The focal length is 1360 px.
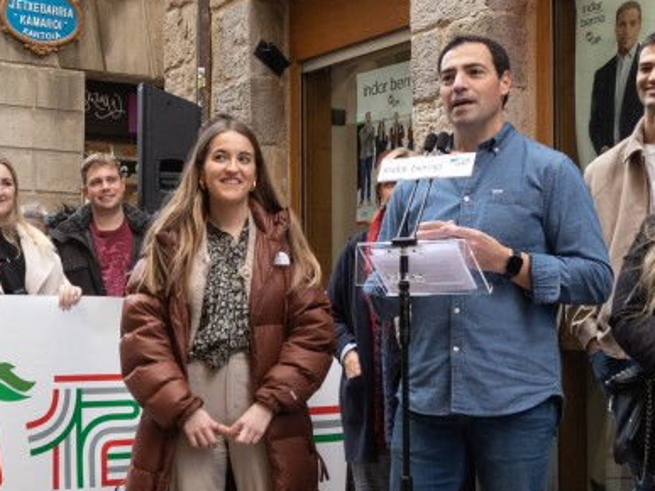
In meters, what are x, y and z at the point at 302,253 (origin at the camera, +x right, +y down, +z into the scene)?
(-0.08, 0.02, 4.18)

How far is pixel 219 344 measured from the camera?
406 centimetres

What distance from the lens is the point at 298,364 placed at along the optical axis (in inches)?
157

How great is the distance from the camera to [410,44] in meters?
7.08

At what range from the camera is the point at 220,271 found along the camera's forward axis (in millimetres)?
4110

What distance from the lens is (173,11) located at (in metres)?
8.33

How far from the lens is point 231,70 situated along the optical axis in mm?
7918

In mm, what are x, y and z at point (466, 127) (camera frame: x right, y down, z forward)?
(387, -337, 3961)

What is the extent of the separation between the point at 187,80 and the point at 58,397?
117 inches

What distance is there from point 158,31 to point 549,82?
704 centimetres

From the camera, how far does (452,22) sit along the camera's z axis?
6335 mm

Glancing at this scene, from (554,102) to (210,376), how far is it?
2861 mm

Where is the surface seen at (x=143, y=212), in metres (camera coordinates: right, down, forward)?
(-0.91, -0.16, 6.60)

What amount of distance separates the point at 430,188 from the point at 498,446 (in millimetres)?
785

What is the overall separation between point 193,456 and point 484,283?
3.55 feet

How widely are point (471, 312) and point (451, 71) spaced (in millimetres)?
683

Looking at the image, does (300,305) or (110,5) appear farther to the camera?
(110,5)

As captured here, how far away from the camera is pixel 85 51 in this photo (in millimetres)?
12285

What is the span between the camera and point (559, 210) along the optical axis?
153 inches
